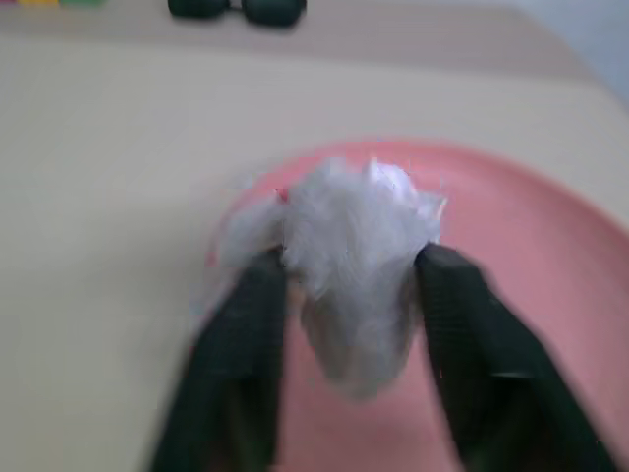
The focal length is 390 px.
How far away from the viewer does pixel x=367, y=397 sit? 93 millimeters
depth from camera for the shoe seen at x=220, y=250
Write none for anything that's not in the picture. none
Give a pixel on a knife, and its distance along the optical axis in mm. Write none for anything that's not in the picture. none
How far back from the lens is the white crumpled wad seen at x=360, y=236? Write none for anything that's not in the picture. 85 millimeters
